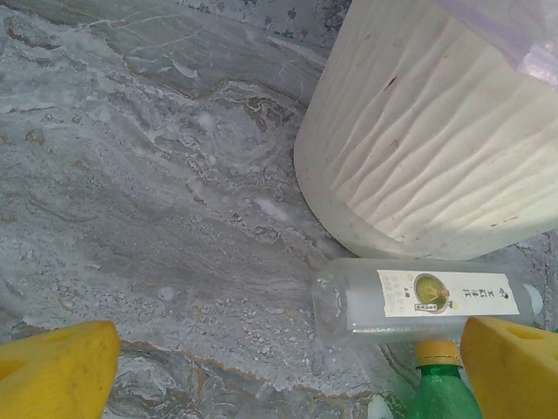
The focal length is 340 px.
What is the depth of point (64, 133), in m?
0.281
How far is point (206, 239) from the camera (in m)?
0.275
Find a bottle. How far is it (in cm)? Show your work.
Pixel: (386, 301)
Edge pixels: (426, 260), (428, 340)
Size in pixels = sqrt((428 - 426)**2 + (340 - 260)**2) = 80 px
True size ~ 5.8 cm
Depth = focal length * true size / size in pixels = 340 * 5.8 / 80 = 24.6 cm
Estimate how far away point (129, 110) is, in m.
0.312
